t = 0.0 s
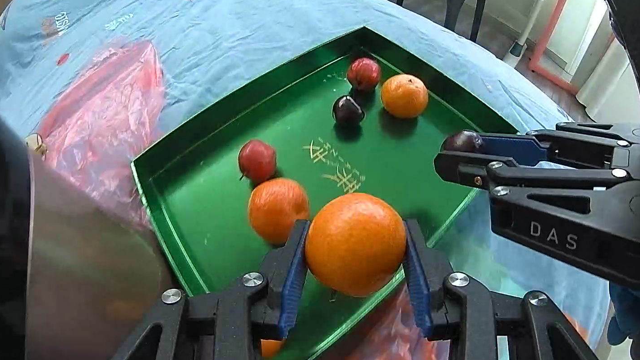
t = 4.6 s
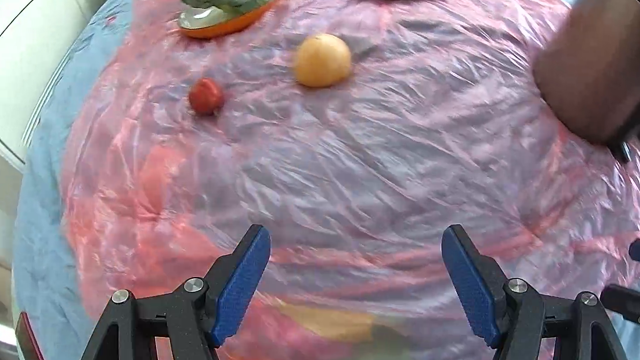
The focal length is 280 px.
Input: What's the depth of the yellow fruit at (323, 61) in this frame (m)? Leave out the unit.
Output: 0.225
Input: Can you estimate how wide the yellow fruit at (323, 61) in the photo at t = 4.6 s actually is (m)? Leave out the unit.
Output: 0.053
